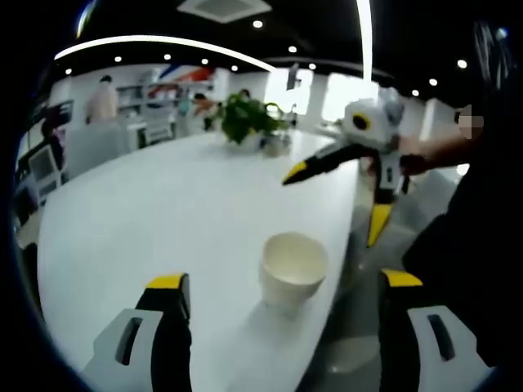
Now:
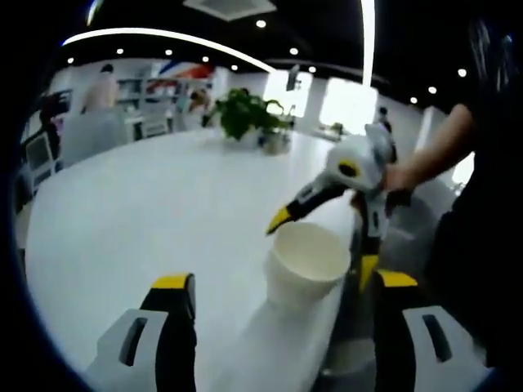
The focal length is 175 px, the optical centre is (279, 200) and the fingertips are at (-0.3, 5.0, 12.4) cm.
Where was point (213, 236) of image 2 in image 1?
[214, 241]
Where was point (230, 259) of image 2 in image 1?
[229, 262]
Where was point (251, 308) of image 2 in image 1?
[247, 307]
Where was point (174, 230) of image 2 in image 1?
[177, 237]
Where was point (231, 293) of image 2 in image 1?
[229, 294]
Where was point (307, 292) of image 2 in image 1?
[294, 295]
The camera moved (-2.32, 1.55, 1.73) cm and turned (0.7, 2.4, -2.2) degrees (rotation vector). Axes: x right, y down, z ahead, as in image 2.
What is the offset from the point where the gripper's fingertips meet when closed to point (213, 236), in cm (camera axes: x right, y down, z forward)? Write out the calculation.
In image 1: (214, 241)
Lens distortion: small
With the camera's turn undone = (214, 241) rotated by (-0.7, -2.4, 2.2) degrees = (204, 241)
Parallax in x = 204 - 213 = -9 px, too small to triangulate
Depth by eye ~ 29.2 cm
Right of the camera ~ -11.7 cm
Down from the camera ~ 6.4 cm
Offset = (right, down, depth) - fingertips = (-11.7, 6.4, 29.2) - (-0.3, 5.0, 12.4) = (-11.4, 1.4, 16.8) cm
Between the fingers? no
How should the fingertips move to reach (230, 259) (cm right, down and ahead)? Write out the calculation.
In image 1: (229, 262)
Lens distortion: small
With the camera's turn undone = (229, 262) rotated by (-0.7, -2.4, 2.2) degrees = (218, 263)
Parallax in x = 218 - 230 = -12 px
Pixels from centre = 218 - 279 = -61 px
Depth = (focal length * move right - pixels from centre * move ahead) / parallax = (175 * (-2.32) - (-61) * 1.73) / (-12) = (-406 - (-105.53)) / (-12) = -300.47 / (-12) = 25.0 cm
Right of the camera ~ -7.4 cm
Down from the camera ~ 9.0 cm
Offset = (right, down, depth) - fingertips = (-7.4, 9.0, 25.0) - (-0.3, 5.0, 12.4) = (-7.1, 4.0, 12.6) cm
Between the fingers? no
